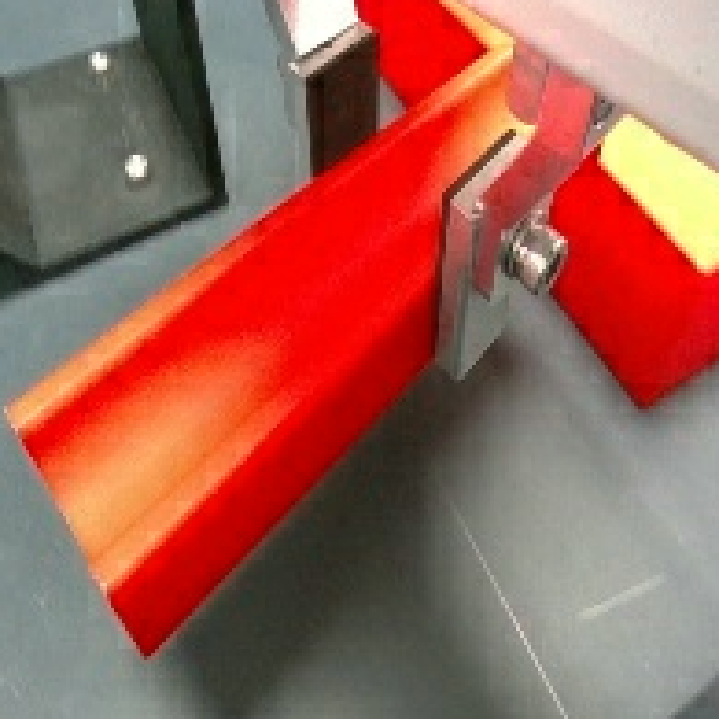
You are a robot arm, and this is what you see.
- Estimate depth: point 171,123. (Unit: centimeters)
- Approximately 27.2 cm.
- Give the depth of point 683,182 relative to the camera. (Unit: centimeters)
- I'd say 17.7 cm.
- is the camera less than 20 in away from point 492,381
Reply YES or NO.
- YES.
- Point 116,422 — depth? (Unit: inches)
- About 4.4 in.
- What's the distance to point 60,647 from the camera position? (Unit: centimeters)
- 15.9 cm or so.
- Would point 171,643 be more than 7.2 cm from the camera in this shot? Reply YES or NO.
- YES.
